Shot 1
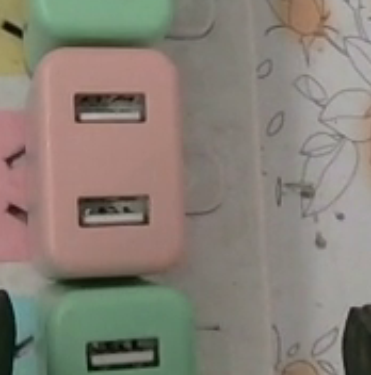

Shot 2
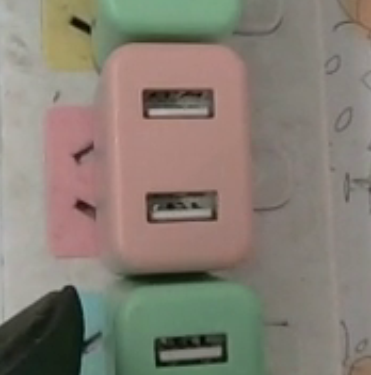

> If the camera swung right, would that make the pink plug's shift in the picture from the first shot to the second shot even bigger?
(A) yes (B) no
B
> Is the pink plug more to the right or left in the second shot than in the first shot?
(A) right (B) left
A
